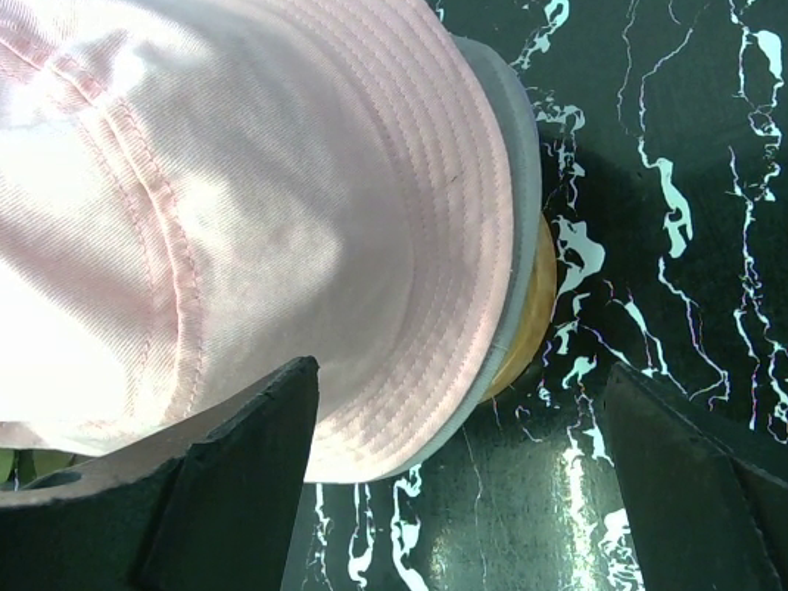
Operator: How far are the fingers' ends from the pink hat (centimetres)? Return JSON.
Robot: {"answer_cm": 7.7}
